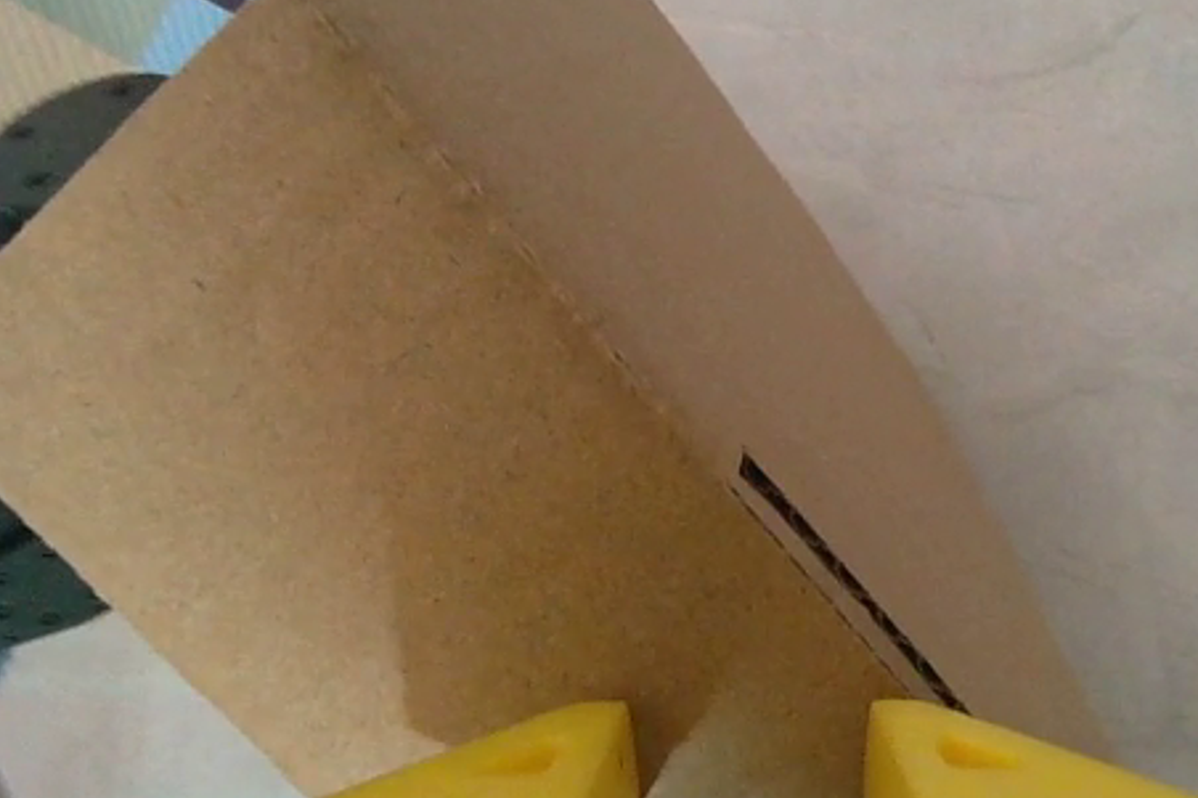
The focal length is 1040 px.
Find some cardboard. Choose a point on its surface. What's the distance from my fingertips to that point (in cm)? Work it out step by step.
Where the fingertips would meet: at (746, 756), depth ~ 9.3 cm
Cardboard: at (433, 372), depth ~ 8.0 cm
Forward = object depth - fingertip depth = 8.0 - 9.3 = -1.3 cm
Right of the fingertips ~ -2.4 cm
Down from the fingertips ~ -3.4 cm
Distance = sqrt(forward**2 + right**2 + down**2) = sqrt((-1.3)**2 + (-2.4)**2 + (-3.4)**2) = 4.4 cm
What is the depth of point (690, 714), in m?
0.089
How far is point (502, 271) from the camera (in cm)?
7.7
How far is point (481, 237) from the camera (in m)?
0.076
